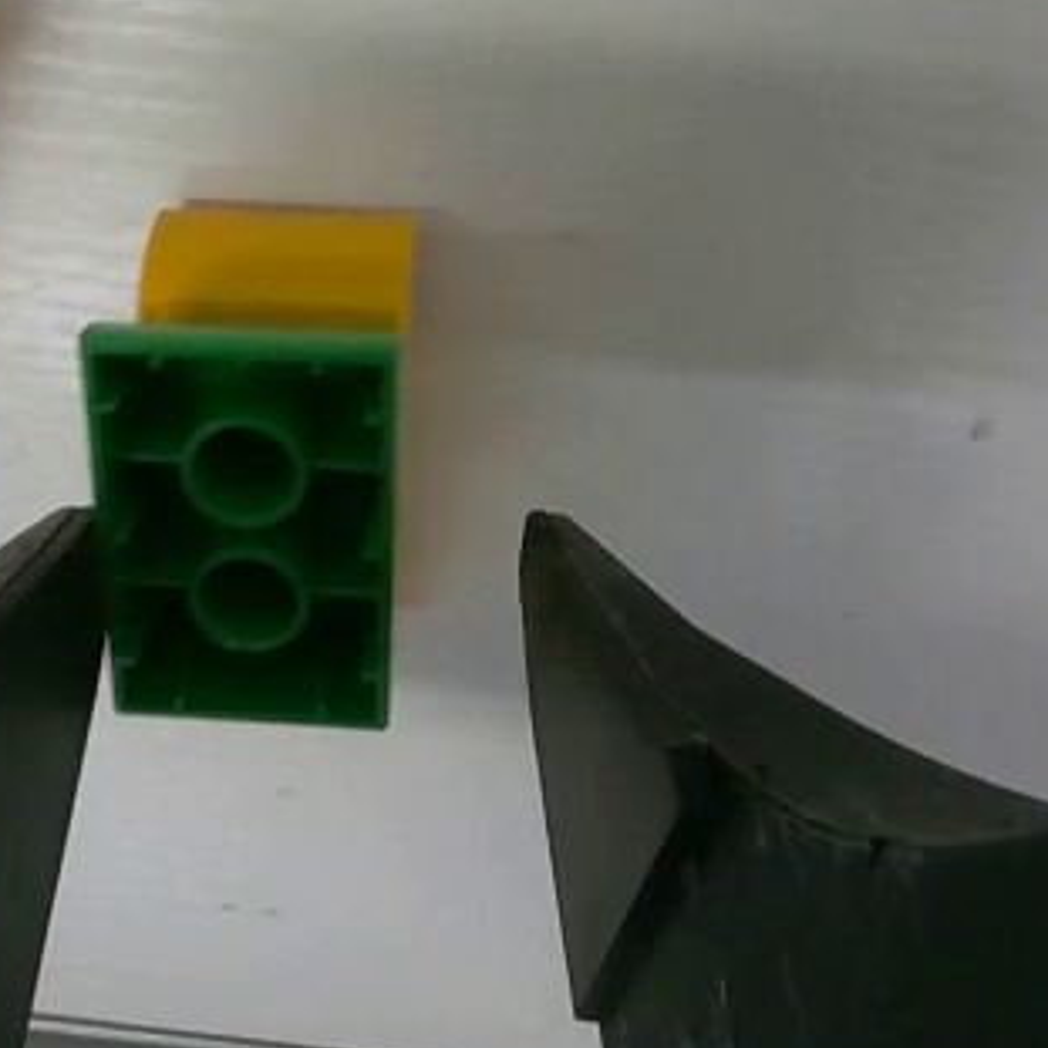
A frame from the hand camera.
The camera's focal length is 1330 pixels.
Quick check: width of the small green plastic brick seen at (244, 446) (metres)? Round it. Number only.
0.03
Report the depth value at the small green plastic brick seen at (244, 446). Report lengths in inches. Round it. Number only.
6
